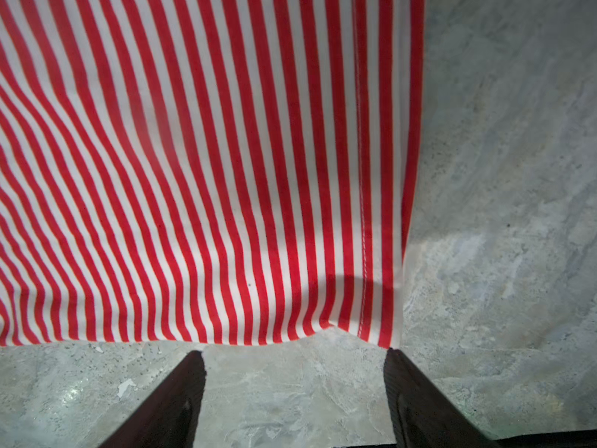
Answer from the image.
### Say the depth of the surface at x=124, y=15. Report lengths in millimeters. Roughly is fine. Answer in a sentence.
It's 93 millimetres away.

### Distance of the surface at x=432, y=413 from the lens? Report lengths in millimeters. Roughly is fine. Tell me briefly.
Around 68 millimetres.

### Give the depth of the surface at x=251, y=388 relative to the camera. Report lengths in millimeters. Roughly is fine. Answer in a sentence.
The surface at x=251, y=388 sits about 175 millimetres away.

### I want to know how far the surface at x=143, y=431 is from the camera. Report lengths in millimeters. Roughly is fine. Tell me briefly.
About 59 millimetres.

